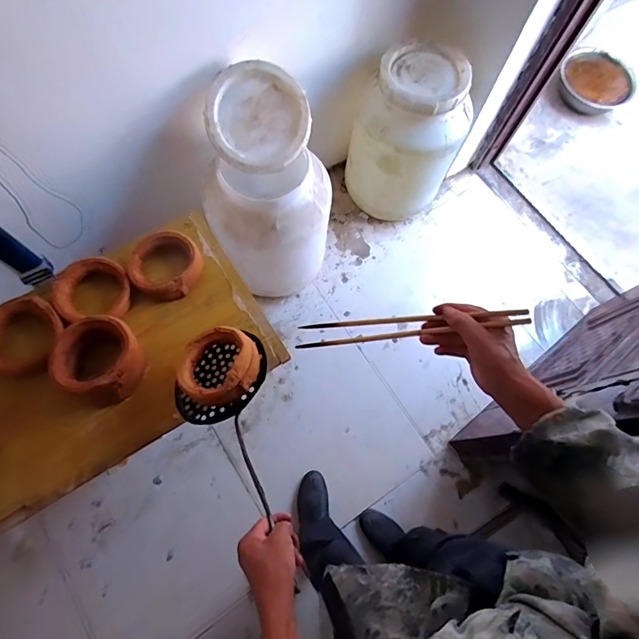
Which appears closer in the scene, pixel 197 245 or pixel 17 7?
pixel 197 245

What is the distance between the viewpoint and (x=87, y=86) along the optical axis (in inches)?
55.77

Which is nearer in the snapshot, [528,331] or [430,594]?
[430,594]

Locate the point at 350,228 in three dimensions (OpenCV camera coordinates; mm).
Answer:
(131, -381, 1730)

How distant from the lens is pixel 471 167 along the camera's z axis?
5.812 feet

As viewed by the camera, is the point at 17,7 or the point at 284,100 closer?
the point at 284,100

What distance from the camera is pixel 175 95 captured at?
147.0 centimetres

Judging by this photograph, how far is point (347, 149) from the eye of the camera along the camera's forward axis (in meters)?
1.567

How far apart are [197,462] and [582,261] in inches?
65.75

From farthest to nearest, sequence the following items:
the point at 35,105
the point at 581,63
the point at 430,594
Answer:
the point at 581,63, the point at 35,105, the point at 430,594

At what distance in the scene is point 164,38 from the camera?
1.362 meters

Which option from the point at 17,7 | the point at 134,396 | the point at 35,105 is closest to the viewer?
the point at 134,396

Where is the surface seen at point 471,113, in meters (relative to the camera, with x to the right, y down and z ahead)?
(0.486, -0.658, 1.327)

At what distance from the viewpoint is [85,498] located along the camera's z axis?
1.471 metres

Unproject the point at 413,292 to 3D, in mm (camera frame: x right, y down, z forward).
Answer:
(386, -111, 1694)

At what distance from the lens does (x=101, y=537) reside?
144.8 cm

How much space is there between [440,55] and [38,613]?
89.05 inches

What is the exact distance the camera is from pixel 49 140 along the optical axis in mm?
1454

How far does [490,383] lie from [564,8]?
125.8 centimetres

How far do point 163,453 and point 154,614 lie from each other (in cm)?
50.9

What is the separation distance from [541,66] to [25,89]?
167.5 cm

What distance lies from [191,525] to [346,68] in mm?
1629

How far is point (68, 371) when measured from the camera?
894 mm
